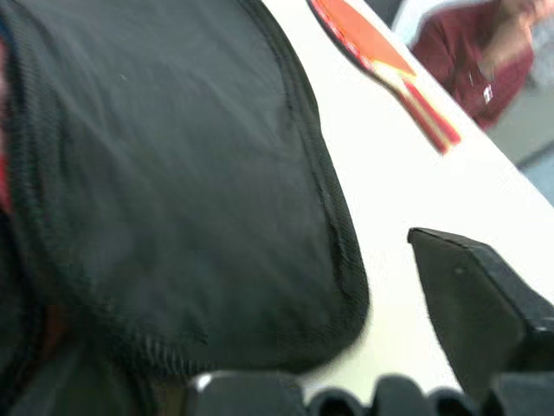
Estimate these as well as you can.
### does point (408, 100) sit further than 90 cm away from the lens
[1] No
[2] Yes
1

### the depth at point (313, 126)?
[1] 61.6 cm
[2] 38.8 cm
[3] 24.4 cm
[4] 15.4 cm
3

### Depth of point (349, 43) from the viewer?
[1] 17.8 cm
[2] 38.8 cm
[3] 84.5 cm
2

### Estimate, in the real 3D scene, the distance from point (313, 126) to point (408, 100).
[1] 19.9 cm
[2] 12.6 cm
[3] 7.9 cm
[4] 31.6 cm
1

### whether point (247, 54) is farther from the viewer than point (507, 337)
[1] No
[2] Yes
2

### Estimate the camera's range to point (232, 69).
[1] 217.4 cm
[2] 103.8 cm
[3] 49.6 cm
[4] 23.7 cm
4

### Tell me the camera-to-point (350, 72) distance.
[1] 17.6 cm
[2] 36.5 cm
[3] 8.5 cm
2

